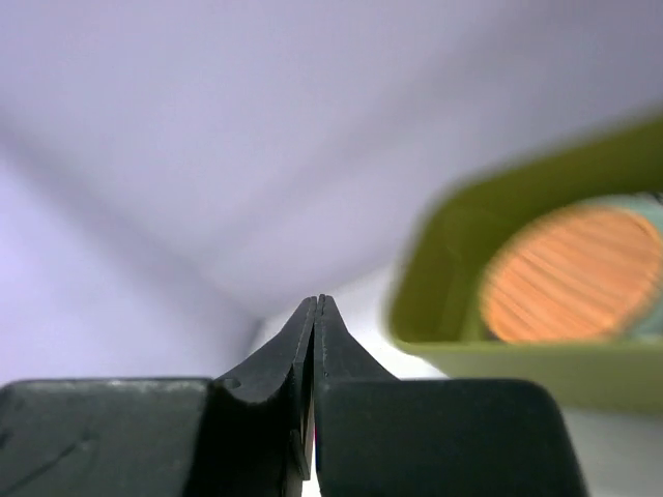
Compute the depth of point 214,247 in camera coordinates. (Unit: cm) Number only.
100.5
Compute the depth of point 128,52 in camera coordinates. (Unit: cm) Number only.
69.6
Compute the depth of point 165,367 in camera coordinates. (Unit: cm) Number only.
92.6
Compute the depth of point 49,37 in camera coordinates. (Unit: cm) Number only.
71.1
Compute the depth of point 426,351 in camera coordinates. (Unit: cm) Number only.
40.0
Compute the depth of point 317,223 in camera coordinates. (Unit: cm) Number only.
87.0
